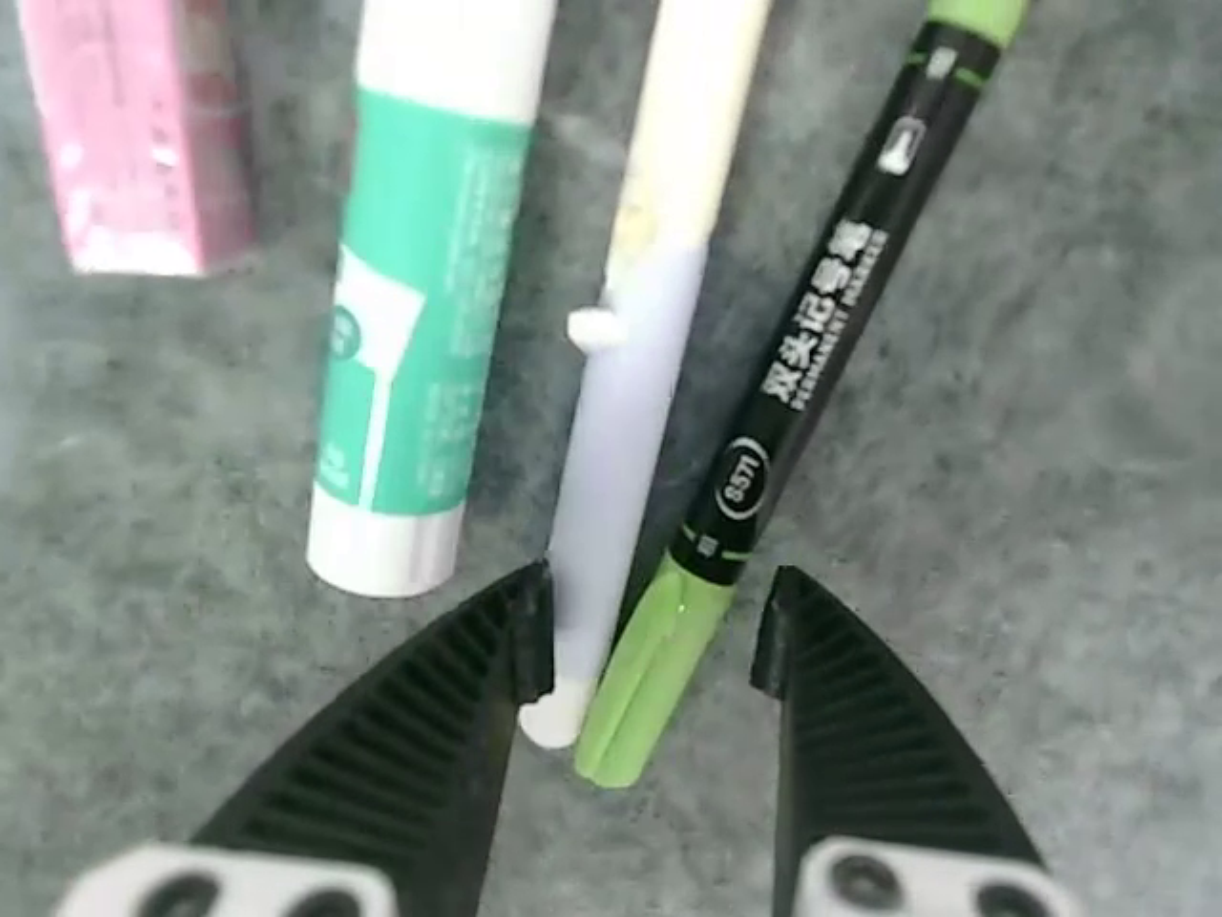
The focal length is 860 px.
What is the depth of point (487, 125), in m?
0.095
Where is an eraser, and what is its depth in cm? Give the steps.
Location: (132, 125)
Edges: (45, 149), (245, 114)
Size in pixels = sqrt((245 - 45)^2 + (149 - 114)^2) = 203 px
True size: about 2.3 cm
Distance from the camera = focal length * true size / size in pixels = 860 * 2.3 / 203 = 9.7 cm
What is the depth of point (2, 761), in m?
0.143
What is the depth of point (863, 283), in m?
0.113
